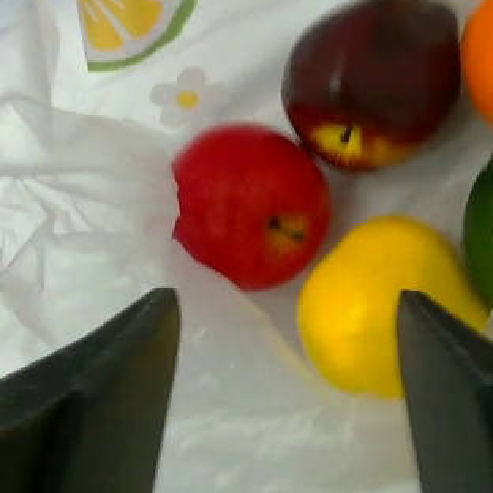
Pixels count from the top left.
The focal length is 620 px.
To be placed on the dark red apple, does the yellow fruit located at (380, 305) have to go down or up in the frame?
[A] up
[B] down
[A] up
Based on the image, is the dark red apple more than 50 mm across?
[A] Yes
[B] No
[A] Yes
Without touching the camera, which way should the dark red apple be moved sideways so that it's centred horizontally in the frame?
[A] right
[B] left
[B] left
